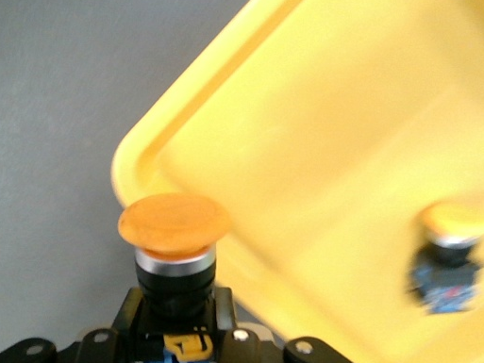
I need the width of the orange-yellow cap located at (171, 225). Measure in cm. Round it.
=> approximately 4 centimeters
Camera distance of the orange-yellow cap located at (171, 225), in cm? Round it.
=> approximately 12 centimeters
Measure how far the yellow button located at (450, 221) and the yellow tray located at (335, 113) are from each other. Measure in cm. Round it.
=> approximately 11 centimeters
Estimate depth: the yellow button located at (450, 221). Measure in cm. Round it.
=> approximately 26 centimeters
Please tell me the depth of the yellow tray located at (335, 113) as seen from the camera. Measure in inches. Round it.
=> approximately 10 inches
